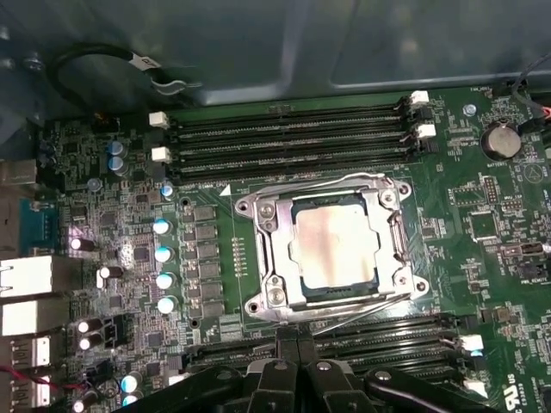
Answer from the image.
The image puts the cpu cover at column 277, row 253 at a depth of 7.3 inches.
From where the picture was taken, the spot at pixel column 166, row 85 is about 7.0 inches away.
Along the camera's viewing axis, the spot at pixel column 364, row 305 is 7.3 inches out.
The distance from the camera to the spot at pixel column 238, row 289 is 7.3 inches.
The range from the camera to the spot at pixel column 316, row 163 is 7.8 inches.
The camera sees the spot at pixel column 137, row 302 at a depth of 7.2 inches.
The range from the camera to the spot at pixel column 247, row 91 is 7.9 inches.
